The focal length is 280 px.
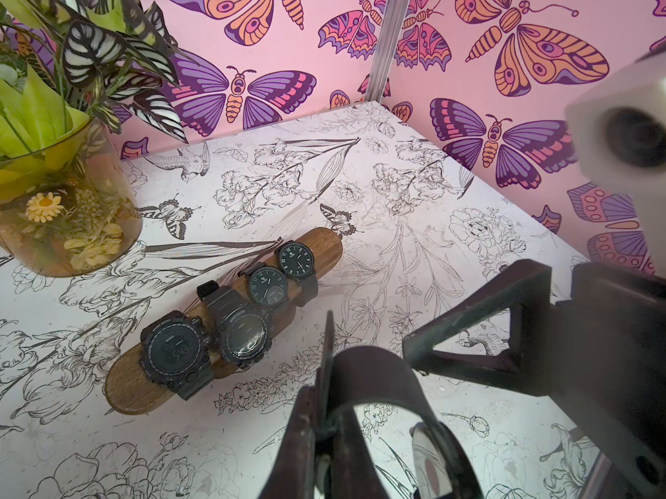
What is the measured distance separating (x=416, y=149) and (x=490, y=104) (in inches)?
6.35

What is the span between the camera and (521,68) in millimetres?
518

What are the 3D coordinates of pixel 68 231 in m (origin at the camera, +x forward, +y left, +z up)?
(0.301, 0.294, 0.019)

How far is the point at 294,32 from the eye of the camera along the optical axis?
559mm

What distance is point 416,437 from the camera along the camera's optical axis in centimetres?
9.8

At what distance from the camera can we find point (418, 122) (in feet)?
2.402

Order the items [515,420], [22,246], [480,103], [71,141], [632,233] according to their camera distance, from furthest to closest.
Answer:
[480,103] → [632,233] → [515,420] → [22,246] → [71,141]

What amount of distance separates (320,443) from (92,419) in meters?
0.319

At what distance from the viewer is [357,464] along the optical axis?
6.3cm

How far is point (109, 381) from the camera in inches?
8.46

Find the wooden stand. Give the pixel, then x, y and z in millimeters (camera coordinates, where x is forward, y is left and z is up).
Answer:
(141, 391), at (217, 150, -105)

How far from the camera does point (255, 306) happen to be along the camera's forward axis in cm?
25.6

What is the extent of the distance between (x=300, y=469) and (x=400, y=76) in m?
0.826

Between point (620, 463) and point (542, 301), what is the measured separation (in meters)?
0.062

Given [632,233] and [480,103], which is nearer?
[632,233]

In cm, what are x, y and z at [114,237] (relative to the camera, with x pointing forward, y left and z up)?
(35.9, 28.6, 1.5)

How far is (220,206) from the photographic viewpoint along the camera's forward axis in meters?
0.452

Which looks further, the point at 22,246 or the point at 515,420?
the point at 515,420
